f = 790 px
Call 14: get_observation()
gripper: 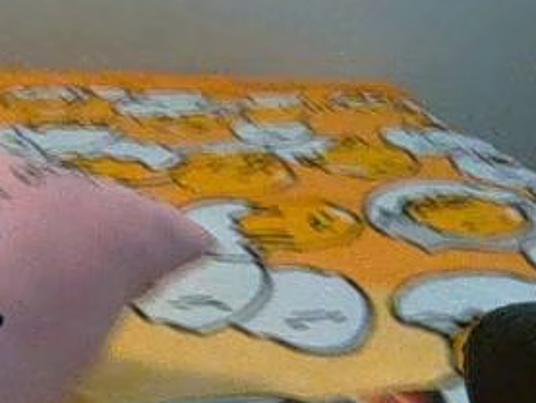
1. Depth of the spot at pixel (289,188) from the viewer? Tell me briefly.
0.85 meters, roughly.
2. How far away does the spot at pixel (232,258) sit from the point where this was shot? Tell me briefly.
Close to 0.67 meters.
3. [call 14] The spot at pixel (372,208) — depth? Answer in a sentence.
It's about 0.81 meters away.
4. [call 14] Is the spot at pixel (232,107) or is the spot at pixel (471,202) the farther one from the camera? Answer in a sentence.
The farther one is the spot at pixel (232,107).
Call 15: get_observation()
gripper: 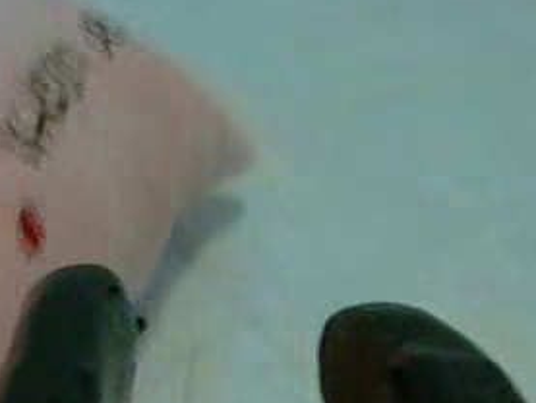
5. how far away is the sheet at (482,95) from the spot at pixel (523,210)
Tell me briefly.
Straight line: 0.11 meters.
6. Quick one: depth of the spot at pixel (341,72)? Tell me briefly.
0.47 meters.
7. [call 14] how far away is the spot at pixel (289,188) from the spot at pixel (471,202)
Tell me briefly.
Best guess: 0.19 meters.
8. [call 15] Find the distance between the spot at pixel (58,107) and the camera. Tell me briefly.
About 0.21 meters from the camera.
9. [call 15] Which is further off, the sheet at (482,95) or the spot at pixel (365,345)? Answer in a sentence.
The sheet at (482,95) is further away.
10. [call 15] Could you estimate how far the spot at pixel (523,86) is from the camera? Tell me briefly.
0.48 meters or so.
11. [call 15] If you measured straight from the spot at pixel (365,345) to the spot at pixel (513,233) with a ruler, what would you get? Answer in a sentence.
That's roughly 0.29 meters.
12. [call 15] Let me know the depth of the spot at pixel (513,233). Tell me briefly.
Somewhere near 0.36 meters.
